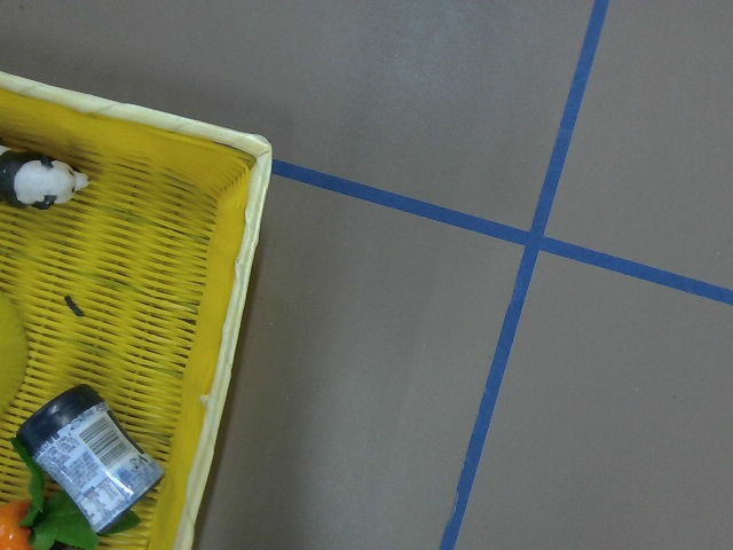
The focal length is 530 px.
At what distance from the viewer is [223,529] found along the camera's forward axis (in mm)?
360

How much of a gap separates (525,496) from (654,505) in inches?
3.65

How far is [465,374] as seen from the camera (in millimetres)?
366

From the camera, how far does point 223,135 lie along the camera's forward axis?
28.6cm

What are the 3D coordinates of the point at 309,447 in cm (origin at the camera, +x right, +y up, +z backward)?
(-3.9, -11.9, -36.2)

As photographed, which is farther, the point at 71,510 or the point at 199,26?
the point at 199,26

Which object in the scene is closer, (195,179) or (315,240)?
(195,179)

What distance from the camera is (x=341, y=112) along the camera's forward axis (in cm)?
36.2

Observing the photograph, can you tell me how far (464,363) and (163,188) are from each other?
235mm

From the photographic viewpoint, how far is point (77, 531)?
0.318 metres

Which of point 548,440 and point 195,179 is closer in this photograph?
point 195,179

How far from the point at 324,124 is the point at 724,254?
0.969 ft

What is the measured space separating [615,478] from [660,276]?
14.5 centimetres

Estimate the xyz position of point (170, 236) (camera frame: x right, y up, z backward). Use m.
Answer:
(-0.130, 0.024, -0.349)

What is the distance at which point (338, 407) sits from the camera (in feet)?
1.189

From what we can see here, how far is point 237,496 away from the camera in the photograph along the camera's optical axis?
0.360 meters

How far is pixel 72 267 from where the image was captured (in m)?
0.347

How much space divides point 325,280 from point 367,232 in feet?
0.143

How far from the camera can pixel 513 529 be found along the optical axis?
367 millimetres

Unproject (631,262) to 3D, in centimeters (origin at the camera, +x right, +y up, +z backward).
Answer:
(18.5, 0.7, -36.9)

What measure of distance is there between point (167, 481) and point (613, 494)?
0.993 ft
